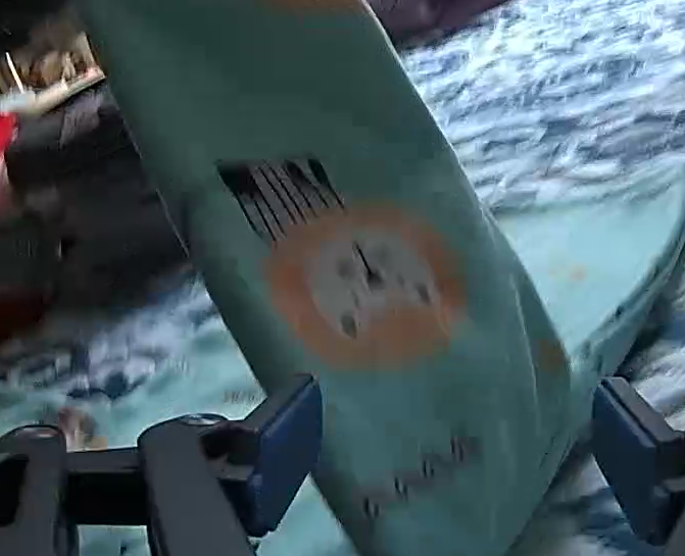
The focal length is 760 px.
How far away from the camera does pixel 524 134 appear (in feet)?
2.021

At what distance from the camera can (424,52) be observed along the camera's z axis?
123.6 centimetres

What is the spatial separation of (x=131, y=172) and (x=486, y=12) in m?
0.843

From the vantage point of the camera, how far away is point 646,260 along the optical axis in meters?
0.351

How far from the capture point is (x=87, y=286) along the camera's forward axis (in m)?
0.691

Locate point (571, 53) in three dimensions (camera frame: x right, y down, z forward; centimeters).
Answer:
(26.7, -26.5, 84.3)

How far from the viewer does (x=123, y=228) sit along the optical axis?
0.690 meters

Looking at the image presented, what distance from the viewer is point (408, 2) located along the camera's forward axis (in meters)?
1.349

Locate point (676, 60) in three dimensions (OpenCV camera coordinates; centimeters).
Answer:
(31.0, -20.3, 64.3)

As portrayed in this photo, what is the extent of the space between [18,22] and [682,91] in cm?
49.8

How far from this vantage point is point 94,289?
27.37 inches

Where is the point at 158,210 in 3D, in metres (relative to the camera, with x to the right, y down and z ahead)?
(-0.170, -0.059, 0.687)

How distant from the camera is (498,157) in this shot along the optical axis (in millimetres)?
592

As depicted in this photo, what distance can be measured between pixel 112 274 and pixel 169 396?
29.3cm

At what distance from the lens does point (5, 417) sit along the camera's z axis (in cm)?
51.5

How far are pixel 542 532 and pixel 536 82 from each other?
0.629 m
